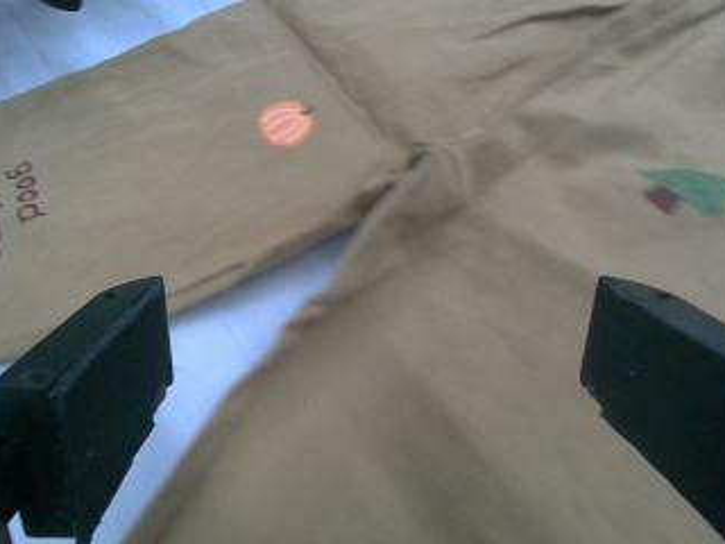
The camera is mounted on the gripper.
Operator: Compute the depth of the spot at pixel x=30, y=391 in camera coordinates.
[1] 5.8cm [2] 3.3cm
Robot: [1] 5.8cm
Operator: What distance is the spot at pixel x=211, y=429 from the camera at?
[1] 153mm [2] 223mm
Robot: [1] 153mm
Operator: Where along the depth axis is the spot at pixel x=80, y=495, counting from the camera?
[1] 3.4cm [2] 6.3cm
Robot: [2] 6.3cm
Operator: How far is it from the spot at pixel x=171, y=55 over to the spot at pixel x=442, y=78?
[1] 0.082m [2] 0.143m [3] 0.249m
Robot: [2] 0.143m
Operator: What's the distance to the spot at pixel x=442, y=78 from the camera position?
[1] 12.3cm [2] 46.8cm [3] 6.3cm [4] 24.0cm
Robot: [4] 24.0cm
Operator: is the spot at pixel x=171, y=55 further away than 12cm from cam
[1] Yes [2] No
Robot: [1] Yes
